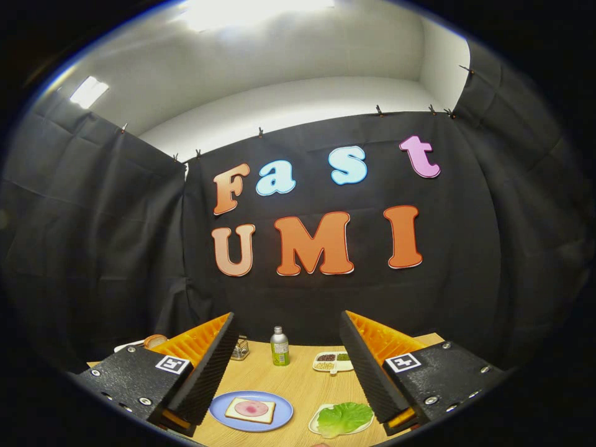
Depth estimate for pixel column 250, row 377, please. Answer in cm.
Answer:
46.8 centimeters
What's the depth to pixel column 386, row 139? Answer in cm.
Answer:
96.4 centimeters
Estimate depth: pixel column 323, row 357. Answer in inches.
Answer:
23.3 inches
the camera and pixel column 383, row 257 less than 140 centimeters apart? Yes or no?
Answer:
Yes
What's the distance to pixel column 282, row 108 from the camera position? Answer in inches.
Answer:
57.7 inches
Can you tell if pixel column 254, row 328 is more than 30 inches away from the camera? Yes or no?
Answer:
Yes
